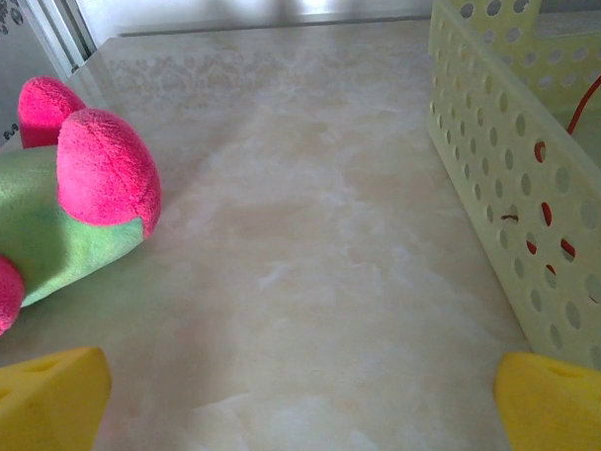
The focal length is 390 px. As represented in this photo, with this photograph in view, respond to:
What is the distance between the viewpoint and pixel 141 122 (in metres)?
0.30

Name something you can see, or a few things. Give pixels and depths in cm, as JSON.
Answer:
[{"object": "pink-and-green plush toy", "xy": [66, 207], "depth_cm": 15.1}]

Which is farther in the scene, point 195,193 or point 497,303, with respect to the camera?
point 195,193

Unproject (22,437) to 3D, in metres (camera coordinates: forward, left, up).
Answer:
(0.067, 0.049, -0.037)

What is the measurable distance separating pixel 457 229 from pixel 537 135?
0.265 ft

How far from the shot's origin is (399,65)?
0.32 m

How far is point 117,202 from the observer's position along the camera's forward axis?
0.504ft

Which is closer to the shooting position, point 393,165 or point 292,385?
point 292,385

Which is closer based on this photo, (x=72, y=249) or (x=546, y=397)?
(x=546, y=397)

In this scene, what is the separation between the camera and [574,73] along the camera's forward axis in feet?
0.74

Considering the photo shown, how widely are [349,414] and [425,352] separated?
0.04 m

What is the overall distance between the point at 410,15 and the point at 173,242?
1.124ft

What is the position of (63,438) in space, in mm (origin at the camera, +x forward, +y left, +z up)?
(78, 49, -44)

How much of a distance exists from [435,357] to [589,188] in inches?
3.35

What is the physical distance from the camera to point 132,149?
15.1 centimetres

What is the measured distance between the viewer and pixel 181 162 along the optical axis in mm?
259

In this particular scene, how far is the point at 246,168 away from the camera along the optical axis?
0.25 m

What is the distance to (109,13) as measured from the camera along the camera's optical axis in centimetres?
42.4
